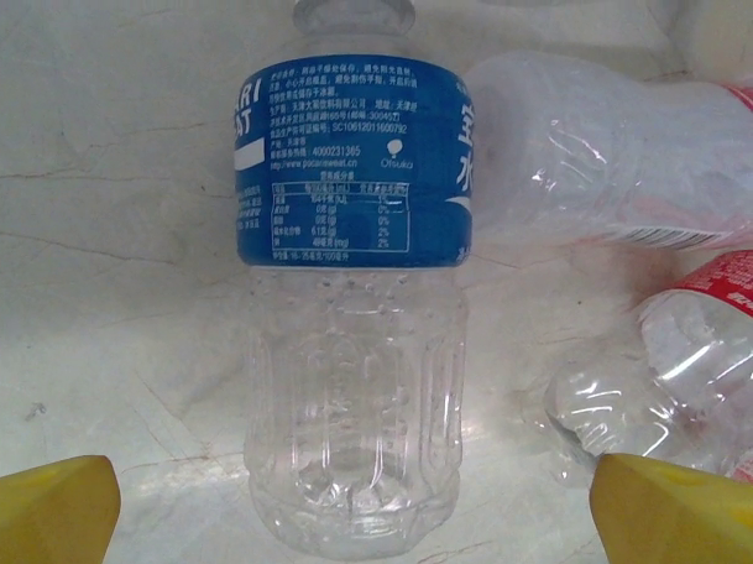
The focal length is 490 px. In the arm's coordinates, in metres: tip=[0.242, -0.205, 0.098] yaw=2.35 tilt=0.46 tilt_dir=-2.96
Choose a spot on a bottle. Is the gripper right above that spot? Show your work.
Bottle: pixel (592, 155)
Where the gripper would land: (301, 397)
Offset right in the picture ≈ 0.071 m
Offset up in the picture ≈ 0.069 m
Picture right, in the arm's axes = (cos(yaw), sin(yaw)) = (cos(2.35), sin(2.35)) = (-0.703, 0.711)
Picture up, in the arm's axes = (-sin(yaw), cos(yaw)) = (-0.711, -0.703)
Move = offset right × picture right + offset up × picture up = 0.071 × (-0.703, 0.711) + 0.069 × (-0.711, -0.703) = (-0.099, 0.002) m
New position = tip + move = (0.242, -0.205) + (-0.099, 0.002) = (0.143, -0.203) m
Distance to move = √((-0.099)² + 0.002²) = 0.099 m
Lined up (within 0.02 m)? 0.099 ≥ 0.02, so no
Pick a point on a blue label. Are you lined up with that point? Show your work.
Blue label: pixel (353, 155)
Where the gripper would land: (301, 397)
Offset right in the picture ≈ 0.005 m
Offset up in the picture ≈ 0.064 m
Picture right, in the arm's axes = (cos(yaw), sin(yaw)) = (cos(2.35), sin(2.35)) = (-0.703, 0.711)
Picture up, in the arm's axes = (-sin(yaw), cos(yaw)) = (-0.711, -0.703)
Move = offset right × picture right + offset up × picture up = 0.005 × (-0.703, 0.711) + 0.064 × (-0.711, -0.703) = (-0.049, -0.041) m
New position = tip + move = (0.242, -0.205) + (-0.049, -0.041) = (0.193, -0.246) m
Distance to move = √((-0.049)² + (-0.041)²) = 0.064 m
Lined up (within 0.02 m)? 0.064 ≥ 0.02, so no
